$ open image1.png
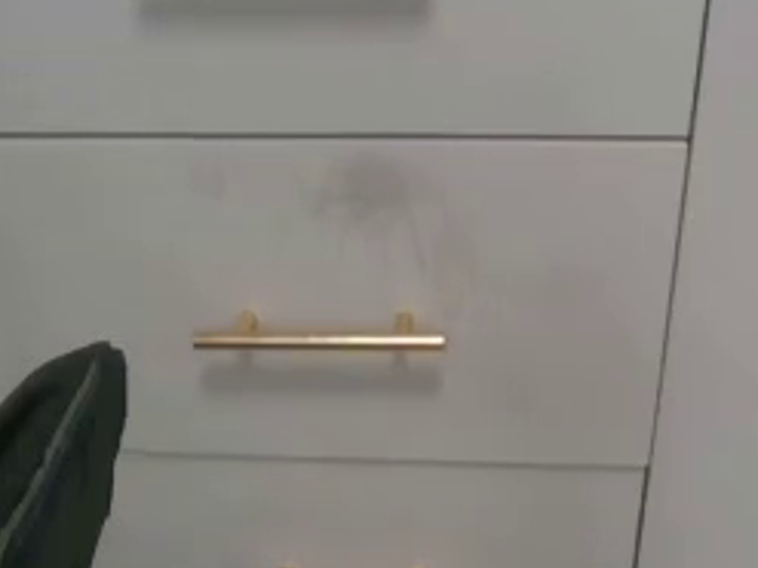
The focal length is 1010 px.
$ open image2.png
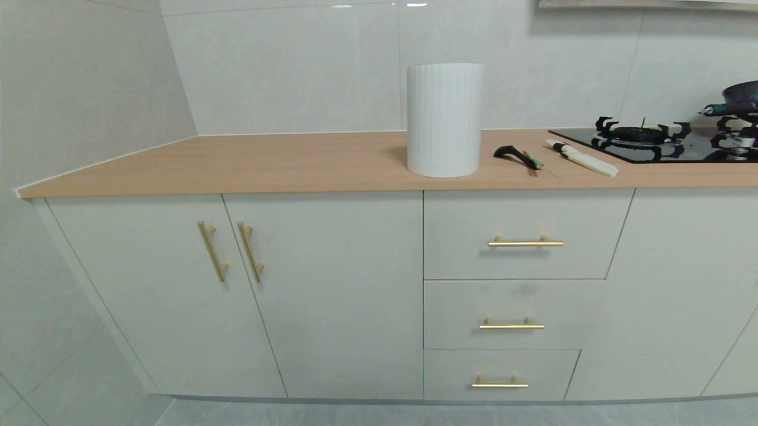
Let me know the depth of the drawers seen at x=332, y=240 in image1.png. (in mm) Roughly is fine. 587
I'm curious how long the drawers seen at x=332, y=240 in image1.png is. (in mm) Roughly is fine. 382
